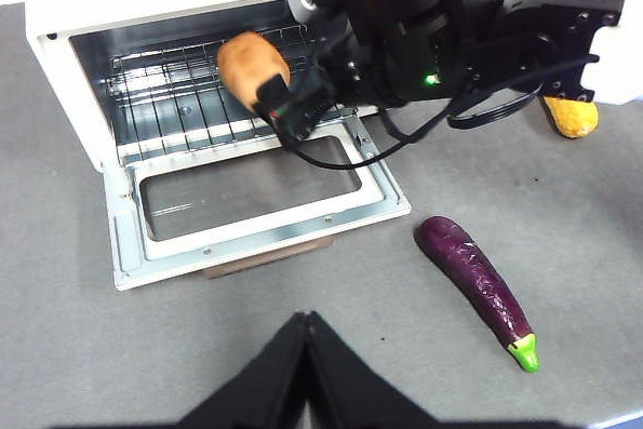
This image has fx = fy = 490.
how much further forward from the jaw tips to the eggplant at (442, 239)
around 0.342 metres

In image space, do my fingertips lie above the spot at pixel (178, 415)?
yes

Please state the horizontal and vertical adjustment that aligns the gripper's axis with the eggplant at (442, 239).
0.133 metres to the right, then 0.107 metres down

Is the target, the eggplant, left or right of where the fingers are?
right

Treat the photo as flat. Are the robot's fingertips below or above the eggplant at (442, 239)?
below

